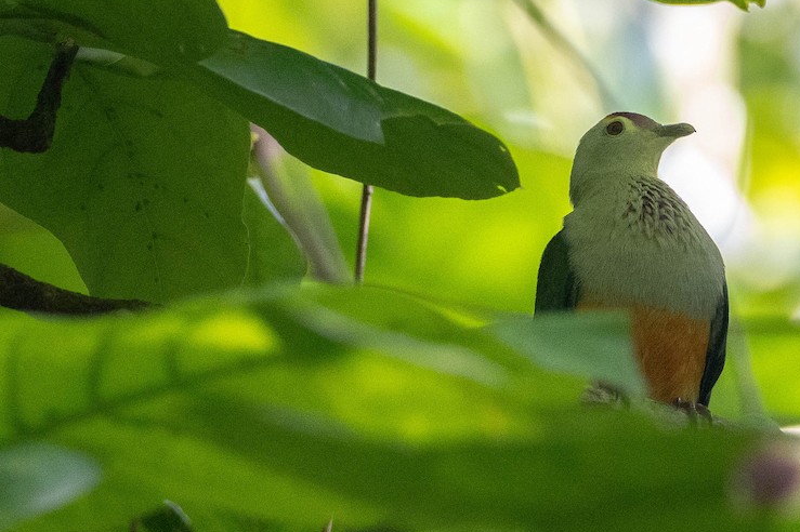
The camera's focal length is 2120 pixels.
Prompt: What is the Euclidean distance between the bird at (658, 302) and the large green leaf at (356, 123) in cm? Format: JSON
Response: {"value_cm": 33.5}

Prompt: The thin twig at (369, 31) to the point at (440, 462), how far in cm? Format: JSON
Response: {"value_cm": 33.5}

Prompt: Quick one: depth of the large green leaf at (356, 123) in cm? Format: JSON
Response: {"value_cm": 64.4}

Prompt: How far from the point at (140, 394) is the point at (160, 157) in cm? Format: JSON
Response: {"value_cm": 18.6}

Prompt: Estimate the distance from the camera to the bird. (in cm) Format: JSON
Response: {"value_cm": 96.0}

Prompt: I want to know how far the thin twig at (369, 31) is from the camera. (in cm) Format: JSON
Response: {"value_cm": 79.8}

Prompt: Camera-to-point at (4, 16) range in cm? Format: JSON
Response: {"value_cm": 65.6}

Prompt: Which one is less deep in the scene, the point at (160, 157) or the point at (440, 462)? Format: JSON
Response: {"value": "point at (440, 462)"}

